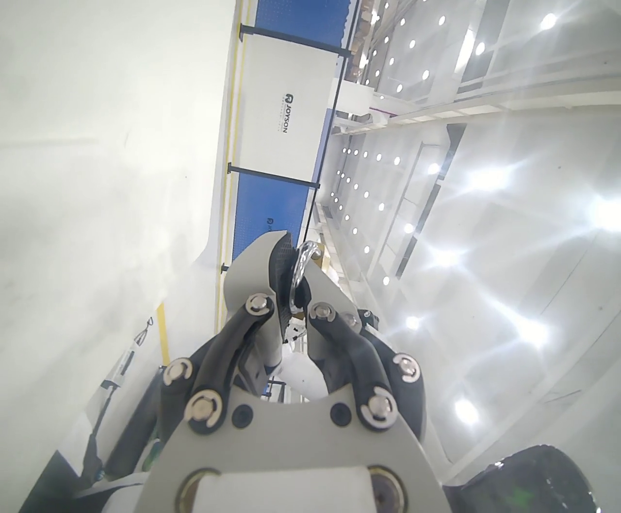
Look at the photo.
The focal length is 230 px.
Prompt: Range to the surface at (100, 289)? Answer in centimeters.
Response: 26 centimetres

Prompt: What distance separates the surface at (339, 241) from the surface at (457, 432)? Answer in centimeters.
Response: 716 centimetres

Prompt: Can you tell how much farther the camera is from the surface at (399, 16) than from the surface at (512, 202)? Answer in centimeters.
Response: 347 centimetres

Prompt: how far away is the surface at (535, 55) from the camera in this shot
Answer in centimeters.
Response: 361 centimetres

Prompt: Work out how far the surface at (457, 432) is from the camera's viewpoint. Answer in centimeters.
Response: 437 centimetres

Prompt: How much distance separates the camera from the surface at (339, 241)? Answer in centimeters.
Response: 1001 centimetres

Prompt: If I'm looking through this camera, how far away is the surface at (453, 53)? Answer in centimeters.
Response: 545 centimetres

